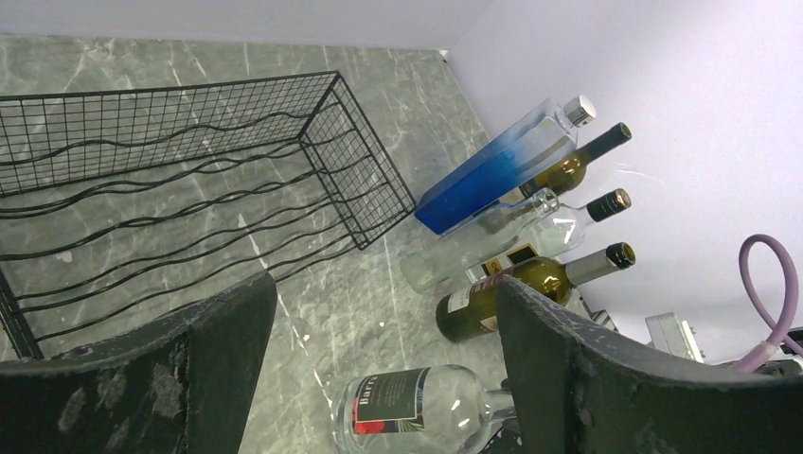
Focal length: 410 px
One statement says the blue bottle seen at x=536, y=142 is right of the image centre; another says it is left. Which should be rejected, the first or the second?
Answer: the second
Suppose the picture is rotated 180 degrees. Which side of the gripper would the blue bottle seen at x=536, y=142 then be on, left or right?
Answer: left
